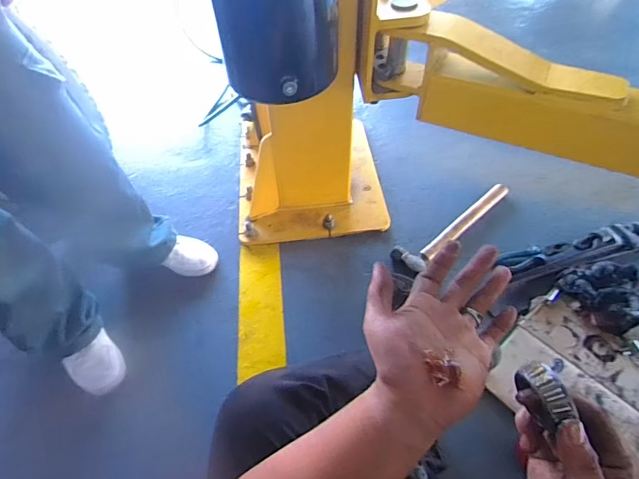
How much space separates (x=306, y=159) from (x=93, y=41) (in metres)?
0.806

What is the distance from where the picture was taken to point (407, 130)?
126.7 centimetres

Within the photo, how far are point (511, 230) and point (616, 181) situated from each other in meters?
0.269

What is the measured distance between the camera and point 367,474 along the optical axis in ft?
1.095

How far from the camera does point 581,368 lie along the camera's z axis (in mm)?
821

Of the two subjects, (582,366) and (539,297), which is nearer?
(582,366)

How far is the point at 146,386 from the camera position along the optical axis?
0.863 metres

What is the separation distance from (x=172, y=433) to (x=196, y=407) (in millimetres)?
65

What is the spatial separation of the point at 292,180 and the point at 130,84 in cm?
71.0

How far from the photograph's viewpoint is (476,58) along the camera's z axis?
707 mm

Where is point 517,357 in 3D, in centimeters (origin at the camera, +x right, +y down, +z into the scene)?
(40.4, 24.2, 83.9)

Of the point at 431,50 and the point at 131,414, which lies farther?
the point at 131,414

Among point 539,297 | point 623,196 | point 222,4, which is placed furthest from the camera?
point 623,196

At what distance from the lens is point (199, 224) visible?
1076mm

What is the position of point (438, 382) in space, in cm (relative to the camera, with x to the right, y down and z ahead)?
(9.2, 11.1, 31.5)

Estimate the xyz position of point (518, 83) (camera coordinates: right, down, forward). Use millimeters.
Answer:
(330, -260, 682)

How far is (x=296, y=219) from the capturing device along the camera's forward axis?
107.0cm

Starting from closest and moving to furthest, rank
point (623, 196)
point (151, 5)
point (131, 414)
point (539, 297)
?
point (131, 414), point (539, 297), point (623, 196), point (151, 5)

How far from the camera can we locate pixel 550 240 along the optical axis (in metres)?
1.040

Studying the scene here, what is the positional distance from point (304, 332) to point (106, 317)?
0.457 meters

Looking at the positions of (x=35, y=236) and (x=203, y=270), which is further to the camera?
(x=203, y=270)

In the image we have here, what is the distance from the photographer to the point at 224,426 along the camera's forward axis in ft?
1.712

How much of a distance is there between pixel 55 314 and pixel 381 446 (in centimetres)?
71.8
